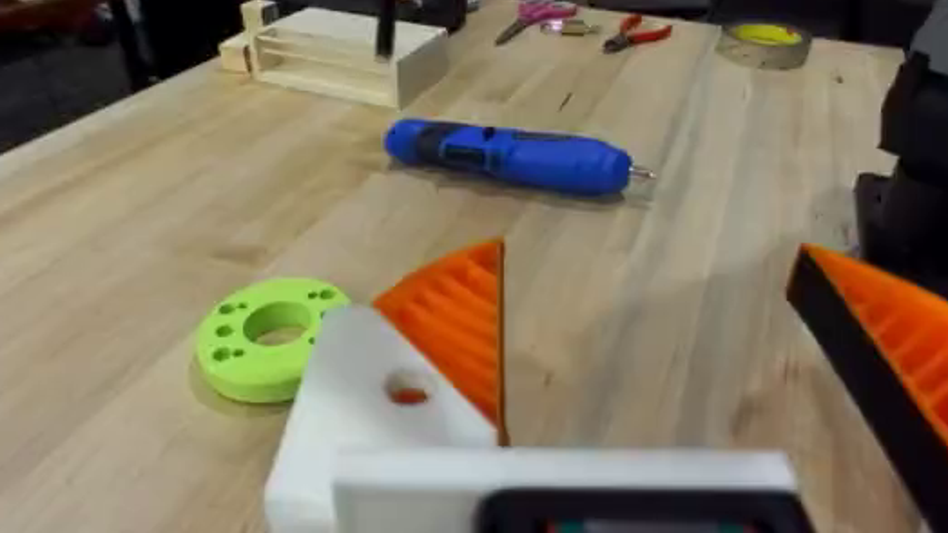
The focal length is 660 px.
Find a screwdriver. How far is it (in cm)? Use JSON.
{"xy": [559, 162], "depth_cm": 51.5}
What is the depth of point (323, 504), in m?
0.123
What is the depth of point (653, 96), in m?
0.708
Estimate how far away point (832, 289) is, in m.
0.176
